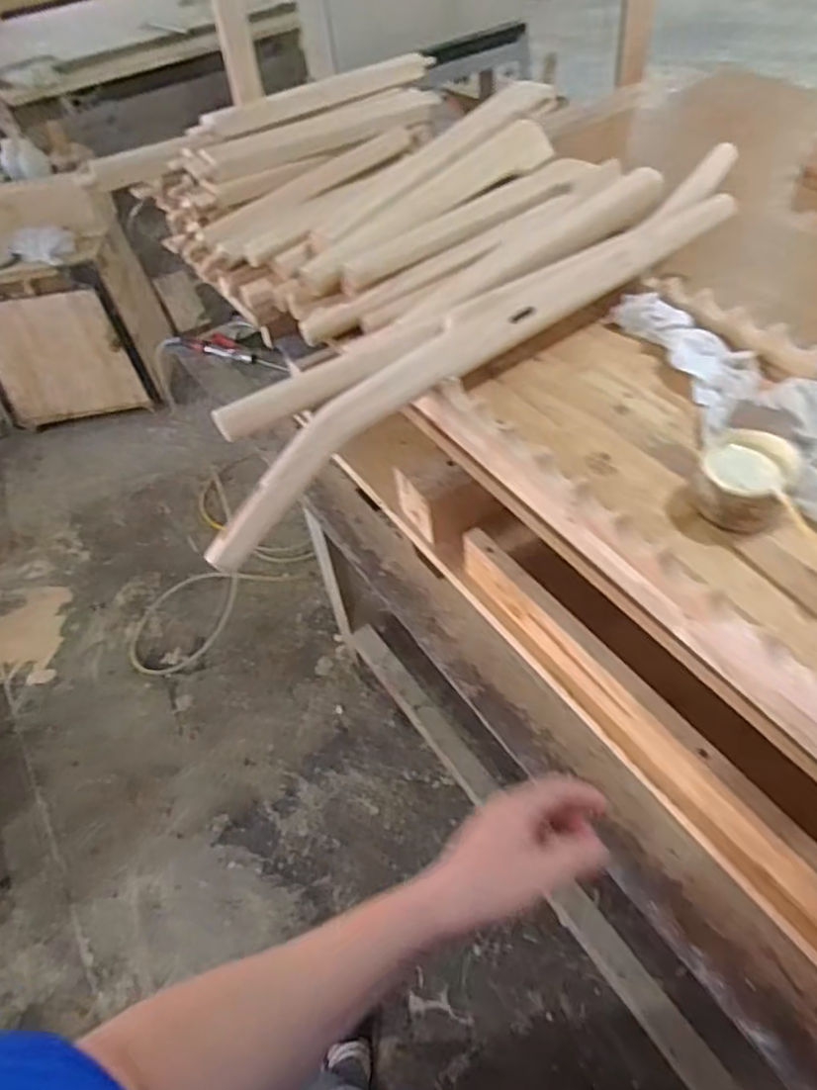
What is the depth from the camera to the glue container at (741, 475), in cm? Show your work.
Edge pixels: (694, 479), (798, 479)
Actual size parallel to the image plane ≈ 9.4 cm
Size in the image = 798 - 694 = 104 px
Focal length ≈ 670 px
Depth = focal length × actual size / size in the image = 670 × 9.4 / 104 = 60.6 cm
